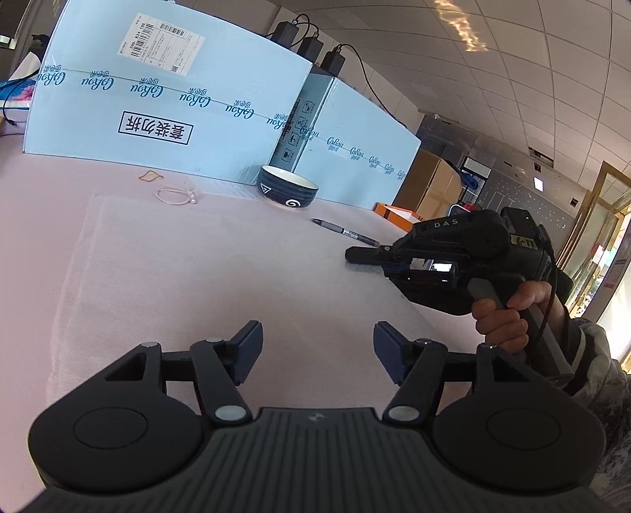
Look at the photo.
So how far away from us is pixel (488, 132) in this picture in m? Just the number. 4.752
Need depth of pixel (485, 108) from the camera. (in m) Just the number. 3.821
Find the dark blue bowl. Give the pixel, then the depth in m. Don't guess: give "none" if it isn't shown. (288, 191), 0.497 meters
